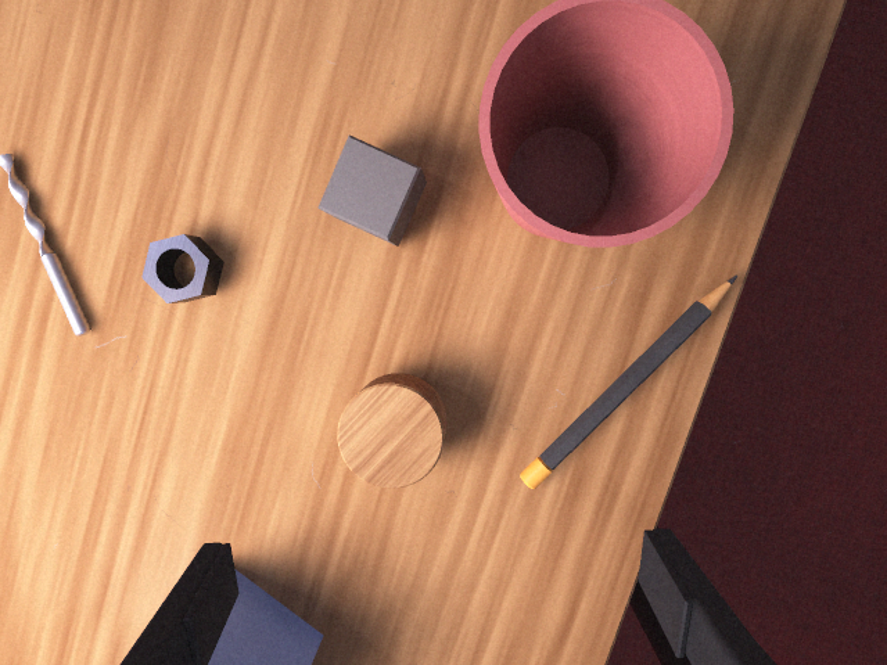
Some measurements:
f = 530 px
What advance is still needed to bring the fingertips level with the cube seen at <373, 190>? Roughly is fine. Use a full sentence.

The axial distance from the jaws to the cube seen at <373, 190> is 12 centimetres.

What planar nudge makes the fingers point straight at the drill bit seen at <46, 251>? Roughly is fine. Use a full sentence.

The lateral and vertical move bringing the gripper in line with the drill bit seen at <46, 251> is 17 centimetres left and 4 centimetres up.

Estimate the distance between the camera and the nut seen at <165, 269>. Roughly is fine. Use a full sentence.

Measured from the camera, the nut seen at <165, 269> is 22 centimetres away.

